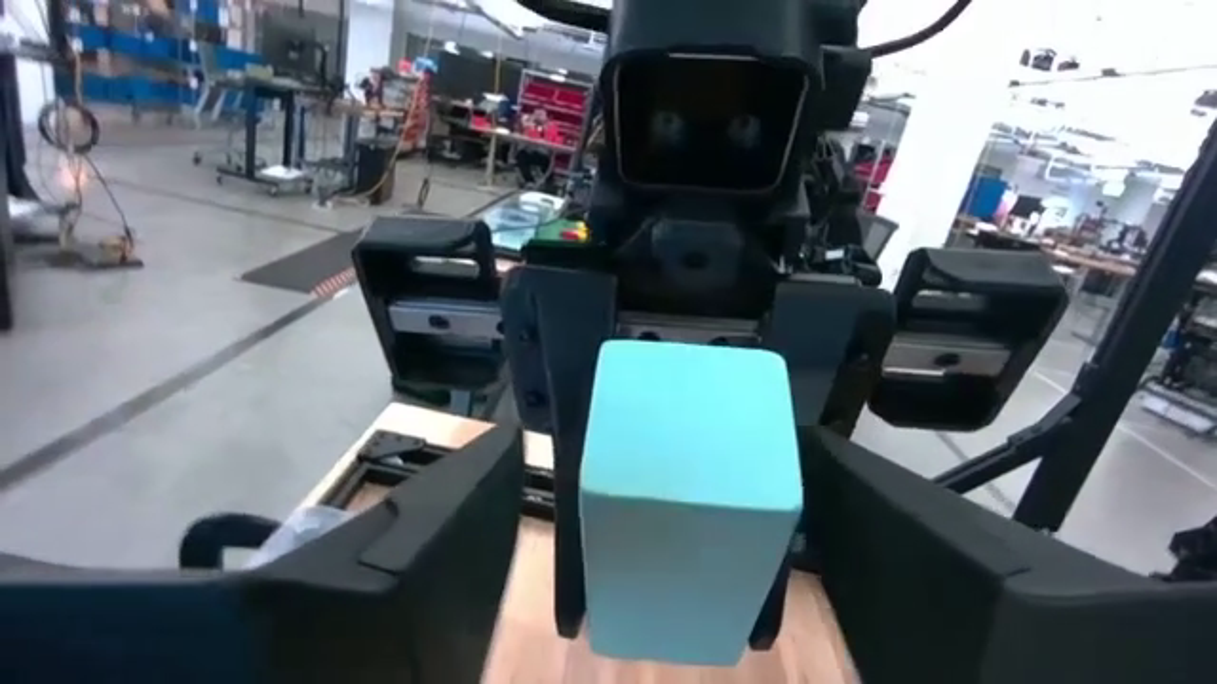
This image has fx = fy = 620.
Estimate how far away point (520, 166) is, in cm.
547.2
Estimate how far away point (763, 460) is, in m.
0.094
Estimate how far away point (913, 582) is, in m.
0.072
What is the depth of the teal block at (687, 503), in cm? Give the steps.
Real size ≈ 3.2 cm
Edge pixels: (581, 496), (799, 512)
Apparent size = √((799 - 581)² + (512 - 496)²) = 219 px
Depth = focal length · real size / apparent size = 620 · 3.2 / 219 = 9.1 cm
